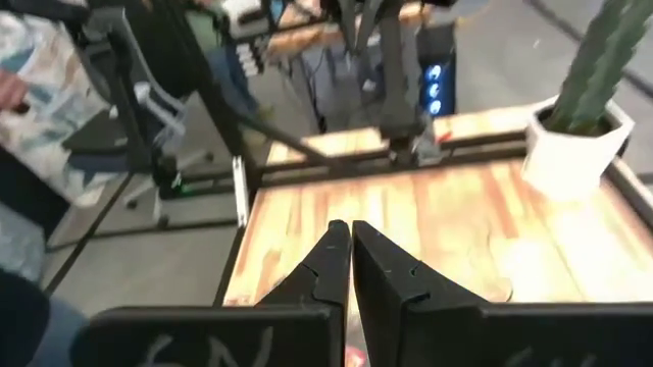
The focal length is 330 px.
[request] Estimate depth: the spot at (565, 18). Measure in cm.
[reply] about 275.1 cm
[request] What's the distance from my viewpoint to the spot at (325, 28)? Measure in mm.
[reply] about 1573 mm
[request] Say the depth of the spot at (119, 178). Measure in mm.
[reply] about 2634 mm
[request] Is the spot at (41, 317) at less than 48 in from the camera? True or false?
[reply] true
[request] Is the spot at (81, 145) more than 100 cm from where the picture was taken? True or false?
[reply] true
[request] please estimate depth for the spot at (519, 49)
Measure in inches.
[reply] about 102.3 in
